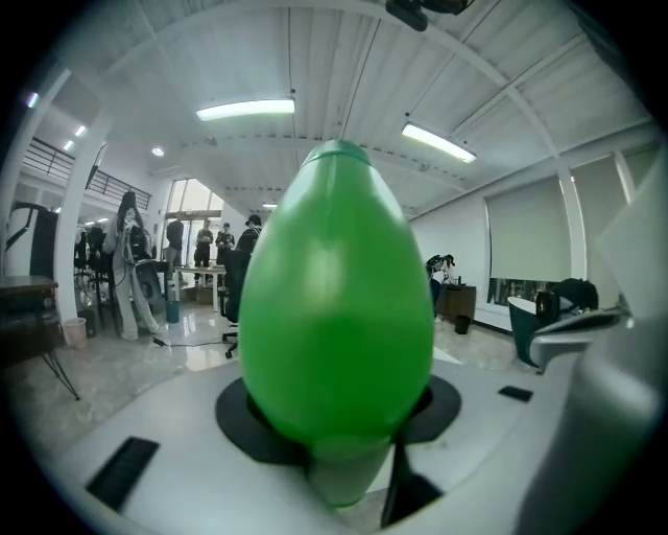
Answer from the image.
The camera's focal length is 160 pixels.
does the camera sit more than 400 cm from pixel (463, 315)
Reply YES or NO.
NO.
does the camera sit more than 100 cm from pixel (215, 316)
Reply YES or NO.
YES.
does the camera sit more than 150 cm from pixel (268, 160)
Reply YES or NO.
YES.
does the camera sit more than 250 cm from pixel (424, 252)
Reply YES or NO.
YES.
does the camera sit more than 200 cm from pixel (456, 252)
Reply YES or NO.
YES.
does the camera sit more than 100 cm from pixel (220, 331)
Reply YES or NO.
YES.
